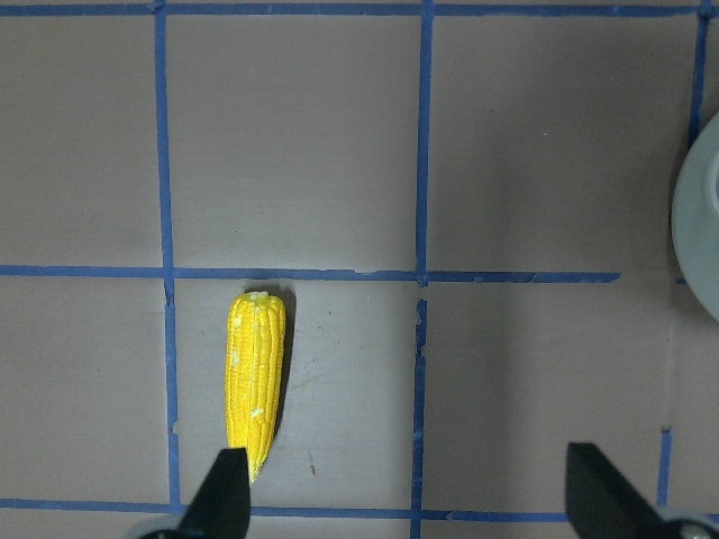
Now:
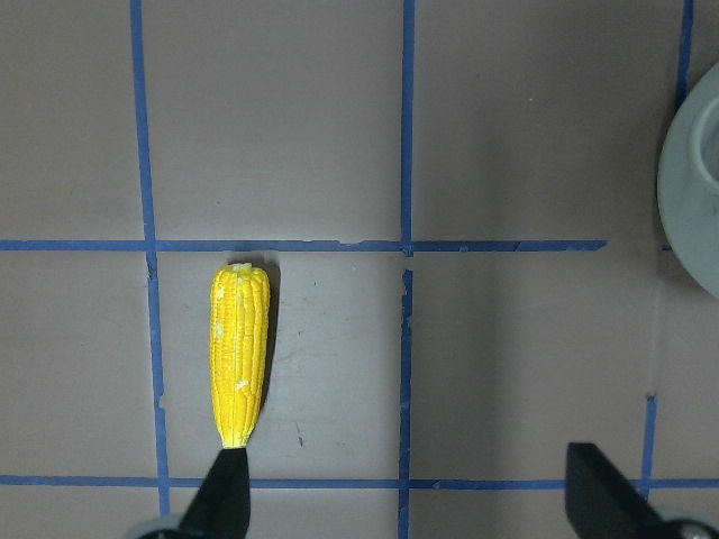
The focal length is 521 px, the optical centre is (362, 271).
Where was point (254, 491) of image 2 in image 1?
[265, 519]
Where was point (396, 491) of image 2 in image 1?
[407, 521]
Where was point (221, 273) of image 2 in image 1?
[239, 301]
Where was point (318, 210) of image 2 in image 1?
[334, 240]
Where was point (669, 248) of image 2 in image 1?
[683, 281]
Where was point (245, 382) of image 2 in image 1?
[260, 410]
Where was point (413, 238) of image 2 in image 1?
[428, 268]
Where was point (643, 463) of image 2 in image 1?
[658, 495]
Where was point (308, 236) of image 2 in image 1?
[324, 265]
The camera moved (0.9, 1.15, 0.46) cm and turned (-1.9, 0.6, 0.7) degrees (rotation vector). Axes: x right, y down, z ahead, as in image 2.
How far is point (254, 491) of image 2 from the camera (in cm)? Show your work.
In image 1: (265, 519)
Lens distortion: small
Without the rotation = (265, 519) rotated by (1.9, -0.6, -0.7) degrees = (264, 500)
Disparity in x = 264 - 254 = 10 px
Pixels from centre = 264 - 362 = -98 px
Depth = (focal length · move right - pixels from centre · move ahead) / disparity = (521 · 0.9 - (-98) · 0.46) / 10 = (468.9 - (-45.08)) / 10 = 513.98 / 10 = 51.4 cm
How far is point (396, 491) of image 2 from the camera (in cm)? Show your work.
In image 1: (407, 521)
Lens distortion: small
Without the rotation = (407, 521) rotated by (1.9, -0.6, -0.7) degrees = (404, 499)
Disparity in x = 404 - 396 = 8 px, too small to triangulate
Estimated depth ≈ 51.9 cm
